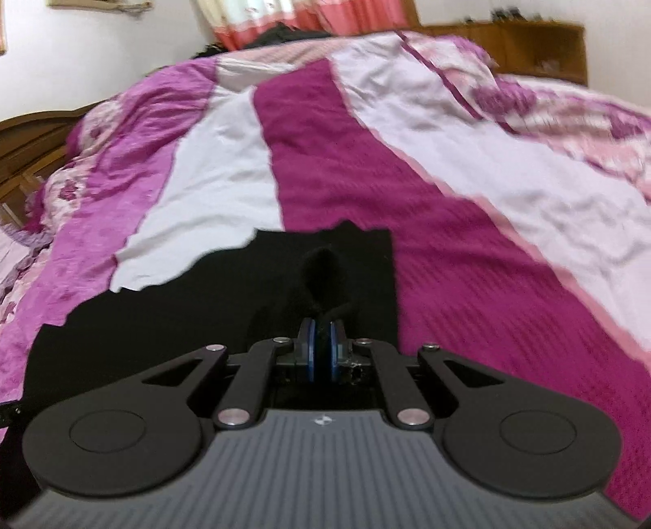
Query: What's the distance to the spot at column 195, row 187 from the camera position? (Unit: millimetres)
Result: The camera is 555 mm from the spot at column 195, row 187.
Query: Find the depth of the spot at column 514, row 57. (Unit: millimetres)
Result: Maybe 1484 mm.
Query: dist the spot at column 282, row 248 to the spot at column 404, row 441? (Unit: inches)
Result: ~10.6 in
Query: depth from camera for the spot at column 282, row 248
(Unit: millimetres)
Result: Around 306 mm.
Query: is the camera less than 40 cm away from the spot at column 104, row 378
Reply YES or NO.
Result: YES
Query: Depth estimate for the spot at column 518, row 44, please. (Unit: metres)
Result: Depth: 1.406 m.
